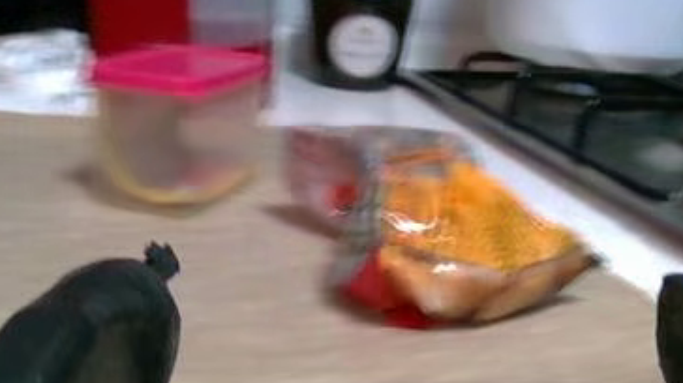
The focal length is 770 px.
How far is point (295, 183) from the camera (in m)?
0.35
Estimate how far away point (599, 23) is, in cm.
57.9
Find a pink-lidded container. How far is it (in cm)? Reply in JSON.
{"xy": [177, 104], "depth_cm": 33.1}
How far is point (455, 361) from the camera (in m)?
0.25
